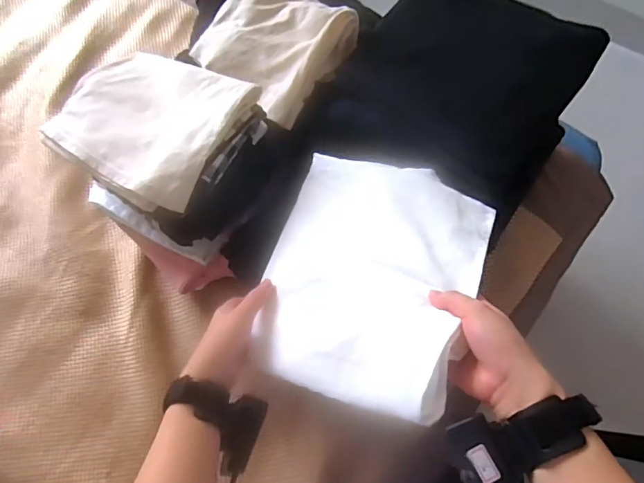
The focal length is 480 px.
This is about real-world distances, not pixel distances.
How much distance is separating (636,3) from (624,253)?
91.4 centimetres

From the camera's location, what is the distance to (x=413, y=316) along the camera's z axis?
41.9 cm

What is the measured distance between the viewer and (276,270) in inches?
20.69

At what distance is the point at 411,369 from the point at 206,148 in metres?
0.321

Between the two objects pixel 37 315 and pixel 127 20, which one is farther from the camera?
pixel 127 20

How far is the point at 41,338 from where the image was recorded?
2.574ft

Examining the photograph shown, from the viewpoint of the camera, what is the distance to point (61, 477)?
0.721 m

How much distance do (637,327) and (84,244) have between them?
2072 mm

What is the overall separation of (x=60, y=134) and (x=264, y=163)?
251mm

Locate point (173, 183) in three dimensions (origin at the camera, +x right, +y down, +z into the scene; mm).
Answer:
(-163, -63, 527)

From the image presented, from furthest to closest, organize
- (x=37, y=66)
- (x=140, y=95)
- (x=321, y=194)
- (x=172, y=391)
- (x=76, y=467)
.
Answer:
(x=37, y=66)
(x=76, y=467)
(x=140, y=95)
(x=321, y=194)
(x=172, y=391)

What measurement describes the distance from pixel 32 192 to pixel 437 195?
0.747m

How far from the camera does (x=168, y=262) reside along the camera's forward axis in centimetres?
71.0

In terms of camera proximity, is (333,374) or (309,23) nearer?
(333,374)

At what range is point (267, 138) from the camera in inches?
25.10

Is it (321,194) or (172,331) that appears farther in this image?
(172,331)

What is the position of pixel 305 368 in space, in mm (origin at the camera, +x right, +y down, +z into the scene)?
(-15, 116, 438)

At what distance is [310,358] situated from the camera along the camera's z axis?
440 mm

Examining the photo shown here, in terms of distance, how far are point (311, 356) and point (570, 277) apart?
1925 millimetres

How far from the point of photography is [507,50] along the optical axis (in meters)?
0.623

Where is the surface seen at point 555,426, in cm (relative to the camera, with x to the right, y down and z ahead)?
(16.2, 12.9, 33.3)

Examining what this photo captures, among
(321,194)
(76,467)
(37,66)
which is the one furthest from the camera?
(37,66)

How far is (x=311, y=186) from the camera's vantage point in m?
0.560
